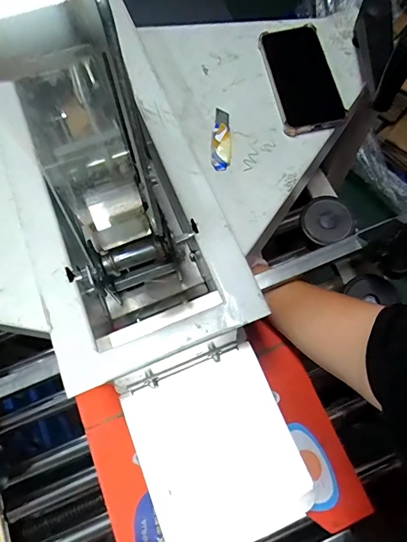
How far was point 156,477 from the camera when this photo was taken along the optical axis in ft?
1.43

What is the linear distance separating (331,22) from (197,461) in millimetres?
622

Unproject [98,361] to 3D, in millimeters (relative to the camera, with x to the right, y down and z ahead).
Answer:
(-103, 89, 386)

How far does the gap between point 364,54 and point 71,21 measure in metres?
0.48

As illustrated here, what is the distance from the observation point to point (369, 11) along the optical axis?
1.656 ft

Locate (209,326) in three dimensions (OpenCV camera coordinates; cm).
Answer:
(0.6, 5.5, 38.7)

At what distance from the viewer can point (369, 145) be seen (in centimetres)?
129.8

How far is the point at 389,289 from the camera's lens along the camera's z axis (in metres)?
0.50

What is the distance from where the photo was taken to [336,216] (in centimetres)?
53.5

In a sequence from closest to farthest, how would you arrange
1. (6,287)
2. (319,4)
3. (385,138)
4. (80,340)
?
(80,340), (6,287), (385,138), (319,4)

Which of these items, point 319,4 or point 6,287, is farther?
point 319,4

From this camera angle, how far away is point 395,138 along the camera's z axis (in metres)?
1.25

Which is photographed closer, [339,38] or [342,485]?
[342,485]

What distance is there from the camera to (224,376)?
0.48 metres

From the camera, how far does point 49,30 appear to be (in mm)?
150

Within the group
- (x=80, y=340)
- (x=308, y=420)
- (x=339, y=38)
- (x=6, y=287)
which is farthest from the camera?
(x=339, y=38)

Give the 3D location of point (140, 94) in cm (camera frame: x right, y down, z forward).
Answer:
(-7.8, -22.0, 49.8)

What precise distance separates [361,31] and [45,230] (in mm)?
473

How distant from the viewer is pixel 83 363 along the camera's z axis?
38.4 cm

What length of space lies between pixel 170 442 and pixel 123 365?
132 millimetres

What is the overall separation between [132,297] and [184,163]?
183mm

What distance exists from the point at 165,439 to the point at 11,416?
290 millimetres
